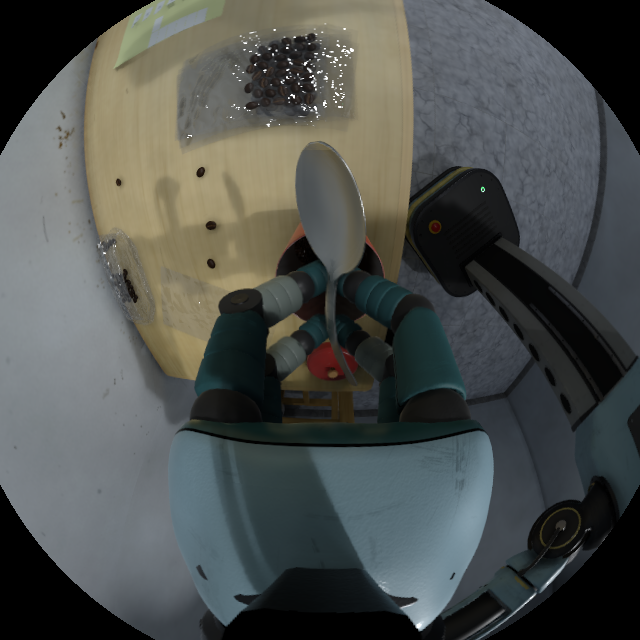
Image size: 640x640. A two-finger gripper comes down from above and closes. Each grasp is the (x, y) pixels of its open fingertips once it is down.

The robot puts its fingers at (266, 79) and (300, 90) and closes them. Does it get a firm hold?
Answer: No

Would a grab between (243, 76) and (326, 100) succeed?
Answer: Yes

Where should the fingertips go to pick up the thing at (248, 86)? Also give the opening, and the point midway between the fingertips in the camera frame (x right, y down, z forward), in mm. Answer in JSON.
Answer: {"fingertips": [[240, 84], [328, 76]], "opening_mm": 83, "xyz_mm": [-34, -221, 106]}

